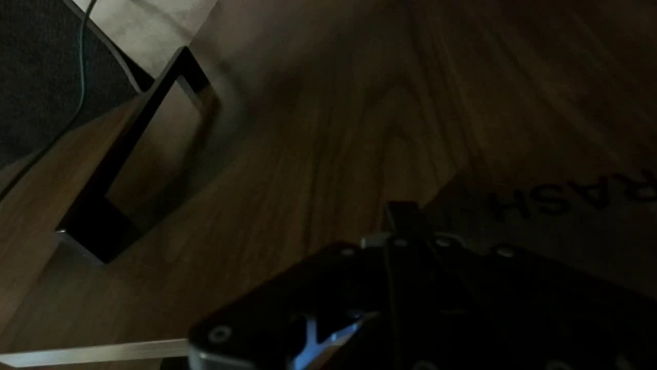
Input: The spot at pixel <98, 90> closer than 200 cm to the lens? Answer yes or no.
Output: Yes.
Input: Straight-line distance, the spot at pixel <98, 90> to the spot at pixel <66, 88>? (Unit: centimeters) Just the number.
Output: 9.9
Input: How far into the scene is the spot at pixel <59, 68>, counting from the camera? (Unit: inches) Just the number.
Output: 43.2
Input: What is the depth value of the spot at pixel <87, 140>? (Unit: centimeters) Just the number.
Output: 94.5
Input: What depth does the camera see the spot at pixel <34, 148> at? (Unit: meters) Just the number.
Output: 1.296
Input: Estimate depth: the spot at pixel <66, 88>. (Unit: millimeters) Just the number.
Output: 1143
